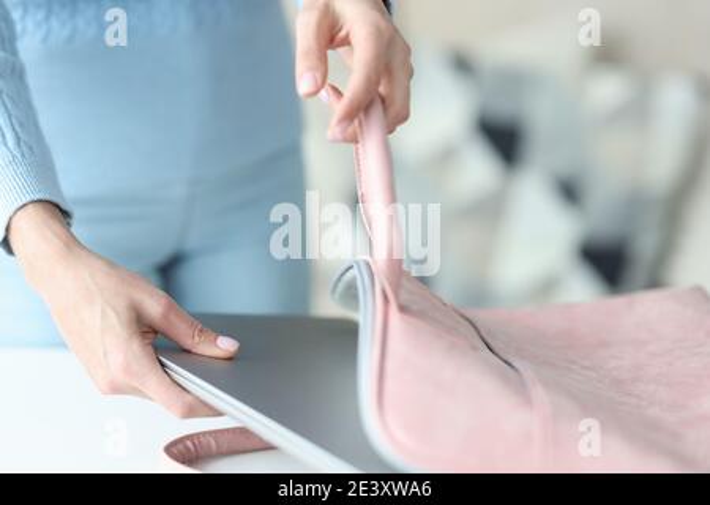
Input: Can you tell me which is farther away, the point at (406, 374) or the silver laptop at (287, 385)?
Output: the silver laptop at (287, 385)
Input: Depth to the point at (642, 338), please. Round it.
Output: 117 centimeters
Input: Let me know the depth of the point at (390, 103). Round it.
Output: 115 centimeters
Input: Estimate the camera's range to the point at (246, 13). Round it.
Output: 144 centimeters
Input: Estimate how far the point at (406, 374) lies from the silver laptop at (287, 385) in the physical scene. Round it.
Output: 16 centimeters
